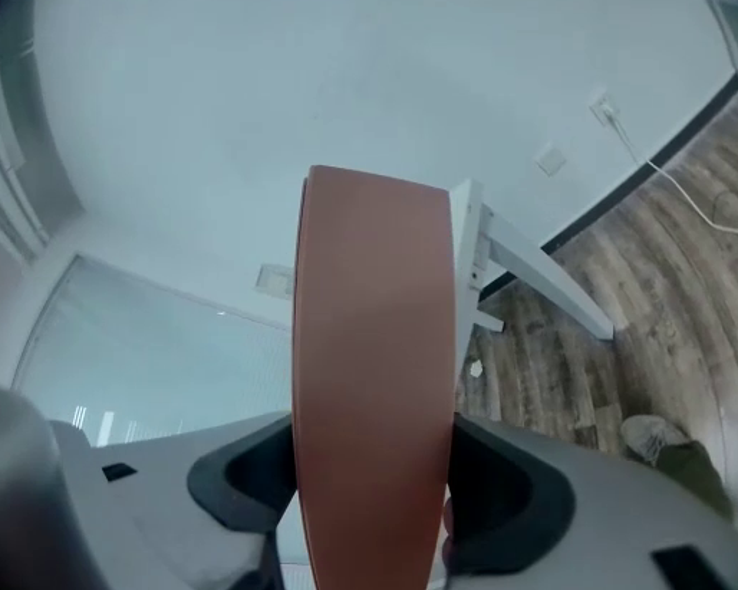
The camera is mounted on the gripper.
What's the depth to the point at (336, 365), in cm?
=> The camera is 7.5 cm from the point at (336, 365).
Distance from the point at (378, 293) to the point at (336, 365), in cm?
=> Straight line: 3.0 cm.
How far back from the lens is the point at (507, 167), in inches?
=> Close to 21.1 in.
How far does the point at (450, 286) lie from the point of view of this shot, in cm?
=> It's roughly 8.2 cm from the lens.
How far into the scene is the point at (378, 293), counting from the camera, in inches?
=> 3.1 in or so.
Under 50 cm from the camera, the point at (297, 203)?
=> no
